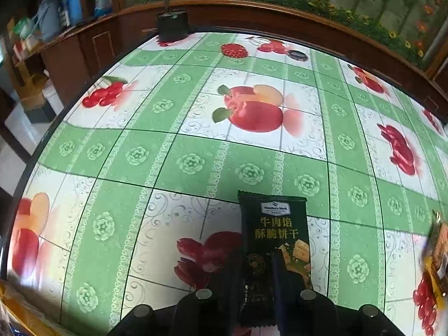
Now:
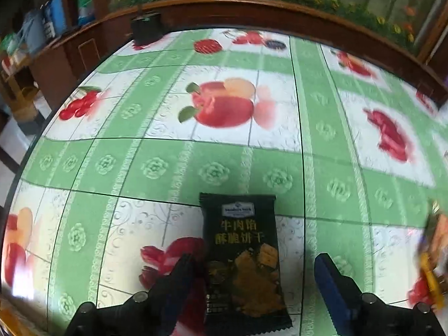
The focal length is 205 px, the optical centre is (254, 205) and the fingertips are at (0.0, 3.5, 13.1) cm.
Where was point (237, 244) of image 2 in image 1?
[274, 239]
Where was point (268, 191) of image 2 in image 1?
[299, 194]
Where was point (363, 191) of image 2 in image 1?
[378, 199]
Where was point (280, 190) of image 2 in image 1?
[309, 193]
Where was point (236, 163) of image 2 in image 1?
[270, 165]
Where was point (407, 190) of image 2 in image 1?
[414, 201]
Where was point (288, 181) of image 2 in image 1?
[316, 186]
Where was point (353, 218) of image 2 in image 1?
[369, 222]
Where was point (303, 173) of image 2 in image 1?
[328, 179]
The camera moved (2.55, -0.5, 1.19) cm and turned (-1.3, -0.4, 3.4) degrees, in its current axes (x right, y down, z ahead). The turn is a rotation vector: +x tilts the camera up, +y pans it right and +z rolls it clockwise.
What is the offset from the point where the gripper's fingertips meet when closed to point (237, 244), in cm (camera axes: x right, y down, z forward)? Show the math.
In image 1: (274, 239)
Lens distortion: small
With the camera's turn undone = (274, 239) rotated by (1.3, 0.4, -3.4) degrees = (277, 233)
Disparity in x = 277 − 237 = 40 px
Pixels from centre = 277 − 254 = 23 px
Depth = (focal length × move right − pixels from centre × move ahead) / disparity = (205 × 2.55 − 23 × 1.19) / 40 = (522.75 − 27.37) / 40 = 495.38 / 40 = 12.4 cm
Right of the camera = (x − centre x) × depth / focal length = (237 − 254) × 12.4 / 205 = -1.0 cm
Down from the camera = (y − centre y) × depth / focal length = (244 − 205) × 12.4 / 205 = 2.4 cm
From the fingertips = (right, down, depth) − fingertips = (-1.0, 2.4, 12.4) − (0.0, 3.5, 13.1) = (-1.0, -1.1, -0.7) cm
Is that point where the fingertips would close? maybe
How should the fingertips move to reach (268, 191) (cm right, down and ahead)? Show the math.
In image 1: (299, 194)
Lens distortion: small
With the camera's turn undone = (299, 194) rotated by (1.3, 0.4, -3.4) degrees = (300, 187)
Disparity in x = 300 − 268 = 32 px
Pixels from centre = 300 − 254 = 46 px
Depth = (focal length × move right − pixels from centre × move ahead) / disparity = (205 × 2.55 − 46 × 1.19) / 32 = (522.75 − 54.74) / 32 = 468.01 / 32 = 14.6 cm
Right of the camera = (x − centre x) × depth / focal length = (268 − 254) × 14.6 / 205 = 1.0 cm
Down from the camera = (y − centre y) × depth / focal length = (191 − 205) × 14.6 / 205 = -1.0 cm
From the fingertips = (right, down, depth) − fingertips = (1.0, -1.0, 14.6) − (0.0, 3.5, 13.1) = (1.0, -4.5, 1.5) cm
Is that point where the fingertips would close? no
